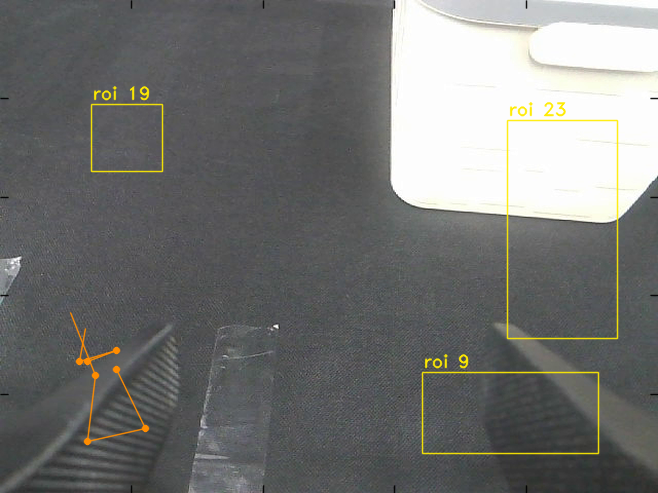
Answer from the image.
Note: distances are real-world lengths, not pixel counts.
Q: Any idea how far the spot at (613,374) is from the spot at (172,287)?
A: ~0.257 m.
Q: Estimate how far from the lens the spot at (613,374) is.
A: ~0.343 m.
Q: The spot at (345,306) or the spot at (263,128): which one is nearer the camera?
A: The spot at (345,306).
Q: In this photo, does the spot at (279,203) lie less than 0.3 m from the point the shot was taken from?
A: No.
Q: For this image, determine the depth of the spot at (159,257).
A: ~0.392 m.
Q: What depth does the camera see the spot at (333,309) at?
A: ~0.366 m.
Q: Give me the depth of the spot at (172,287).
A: ~0.378 m.
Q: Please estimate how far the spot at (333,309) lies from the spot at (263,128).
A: ~0.170 m.
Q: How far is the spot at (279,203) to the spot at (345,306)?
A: ~0.093 m.
